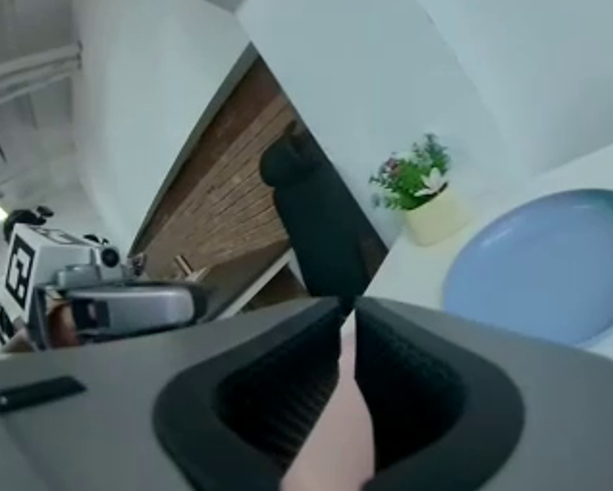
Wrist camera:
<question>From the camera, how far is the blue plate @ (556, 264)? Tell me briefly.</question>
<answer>Close to 28.3 cm.</answer>
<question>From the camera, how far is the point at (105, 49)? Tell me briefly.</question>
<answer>Close to 139.2 cm.</answer>
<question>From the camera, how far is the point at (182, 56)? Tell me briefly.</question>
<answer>Close to 97.8 cm.</answer>
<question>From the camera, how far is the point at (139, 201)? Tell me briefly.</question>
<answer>Close to 234.7 cm.</answer>
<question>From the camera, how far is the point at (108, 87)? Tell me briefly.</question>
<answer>Close to 161.6 cm.</answer>
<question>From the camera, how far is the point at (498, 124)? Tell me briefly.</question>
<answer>Close to 43.9 cm.</answer>
